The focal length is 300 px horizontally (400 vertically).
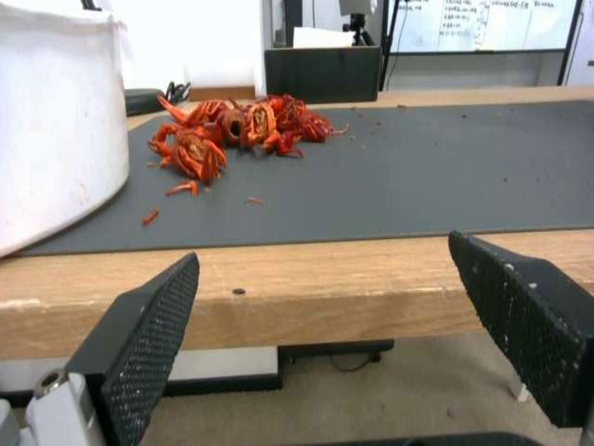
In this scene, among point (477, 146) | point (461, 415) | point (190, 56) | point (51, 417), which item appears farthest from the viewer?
point (461, 415)

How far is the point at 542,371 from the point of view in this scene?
0.072m

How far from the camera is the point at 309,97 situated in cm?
59.8

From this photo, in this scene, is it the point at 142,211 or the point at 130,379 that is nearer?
the point at 130,379

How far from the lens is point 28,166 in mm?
158

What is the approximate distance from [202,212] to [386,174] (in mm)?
153

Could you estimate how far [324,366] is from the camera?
3.678 ft

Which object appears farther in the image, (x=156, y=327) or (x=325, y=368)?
(x=325, y=368)

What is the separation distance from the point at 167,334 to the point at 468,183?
0.234 metres

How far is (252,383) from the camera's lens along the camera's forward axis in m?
1.042

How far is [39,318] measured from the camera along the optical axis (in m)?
0.140

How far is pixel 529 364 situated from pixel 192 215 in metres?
0.187

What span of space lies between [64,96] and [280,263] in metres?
0.138

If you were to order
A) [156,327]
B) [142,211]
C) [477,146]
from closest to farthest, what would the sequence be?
[156,327], [142,211], [477,146]

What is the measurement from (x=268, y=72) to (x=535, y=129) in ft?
1.411

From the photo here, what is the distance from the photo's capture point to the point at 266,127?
351mm

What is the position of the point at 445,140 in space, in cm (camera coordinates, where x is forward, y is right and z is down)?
(34.5, 17.1, -7.3)

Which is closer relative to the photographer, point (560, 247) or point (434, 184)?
point (560, 247)

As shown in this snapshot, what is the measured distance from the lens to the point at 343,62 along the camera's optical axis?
0.584 m

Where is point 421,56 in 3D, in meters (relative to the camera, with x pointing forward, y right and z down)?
(2.710, 1.129, -1.144)

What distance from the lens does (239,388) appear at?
1.046 m

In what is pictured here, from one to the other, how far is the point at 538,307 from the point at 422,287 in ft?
0.226

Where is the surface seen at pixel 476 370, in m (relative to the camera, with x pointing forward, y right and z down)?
(1.095, 0.659, 0.398)
